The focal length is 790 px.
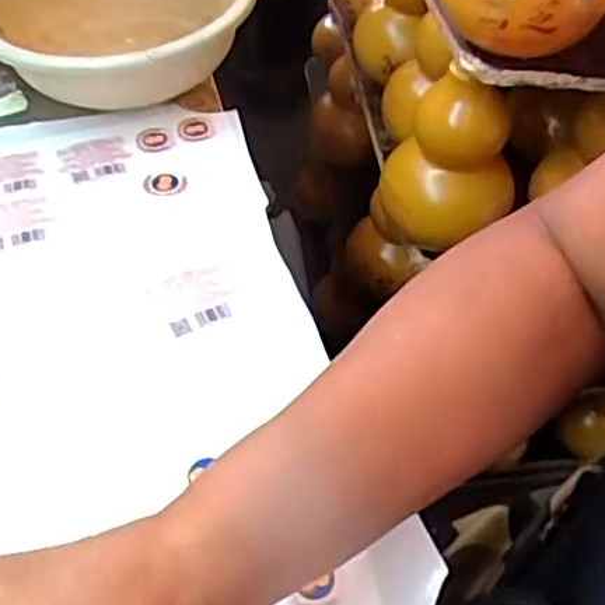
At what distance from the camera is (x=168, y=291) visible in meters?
0.445

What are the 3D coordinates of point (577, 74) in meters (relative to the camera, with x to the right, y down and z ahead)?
(0.165, -0.136, 0.462)

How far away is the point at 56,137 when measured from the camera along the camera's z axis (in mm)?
527

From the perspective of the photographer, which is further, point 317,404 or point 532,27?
point 532,27

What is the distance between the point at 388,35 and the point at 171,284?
394 millimetres

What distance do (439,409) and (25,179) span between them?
322 millimetres

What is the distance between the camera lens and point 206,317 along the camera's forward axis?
1.418 feet

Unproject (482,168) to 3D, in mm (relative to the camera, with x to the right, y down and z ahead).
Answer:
(129, -96, 558)

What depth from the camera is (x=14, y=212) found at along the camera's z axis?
1.564ft

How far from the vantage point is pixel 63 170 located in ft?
1.667

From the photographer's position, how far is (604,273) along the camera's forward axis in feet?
0.980

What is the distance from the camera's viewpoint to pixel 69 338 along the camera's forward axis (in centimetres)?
42.4

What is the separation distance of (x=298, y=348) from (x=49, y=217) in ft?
0.568

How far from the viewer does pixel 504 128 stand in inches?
21.38

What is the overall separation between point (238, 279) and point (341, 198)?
610 millimetres

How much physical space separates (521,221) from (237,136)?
248mm

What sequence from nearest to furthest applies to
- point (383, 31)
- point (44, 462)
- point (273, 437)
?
point (273, 437) → point (44, 462) → point (383, 31)

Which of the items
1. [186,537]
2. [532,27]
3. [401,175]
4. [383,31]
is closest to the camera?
[186,537]

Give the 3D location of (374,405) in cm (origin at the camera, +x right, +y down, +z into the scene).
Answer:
(2.6, 3.6, 28.6)

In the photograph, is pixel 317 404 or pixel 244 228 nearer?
pixel 317 404

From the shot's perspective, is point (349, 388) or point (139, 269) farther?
point (139, 269)

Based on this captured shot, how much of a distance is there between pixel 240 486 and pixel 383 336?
0.272ft

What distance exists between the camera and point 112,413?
40.7cm
